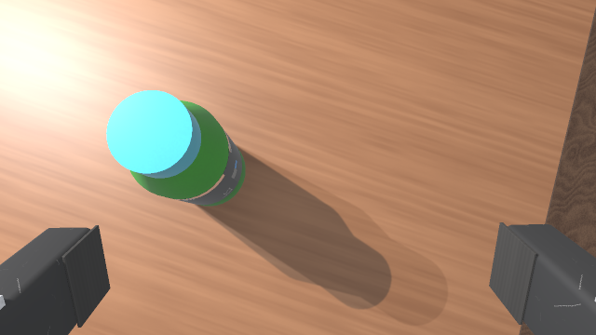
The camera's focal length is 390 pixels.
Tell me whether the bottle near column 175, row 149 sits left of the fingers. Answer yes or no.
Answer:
Yes.
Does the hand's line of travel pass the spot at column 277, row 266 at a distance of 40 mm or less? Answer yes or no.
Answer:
No.
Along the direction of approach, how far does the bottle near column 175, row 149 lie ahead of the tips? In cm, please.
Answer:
3.8 cm.
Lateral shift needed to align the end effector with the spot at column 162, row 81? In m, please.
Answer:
Left: 0.083 m.
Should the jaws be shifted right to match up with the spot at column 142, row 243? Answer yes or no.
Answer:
No.
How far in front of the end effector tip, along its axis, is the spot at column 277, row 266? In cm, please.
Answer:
10.0 cm.
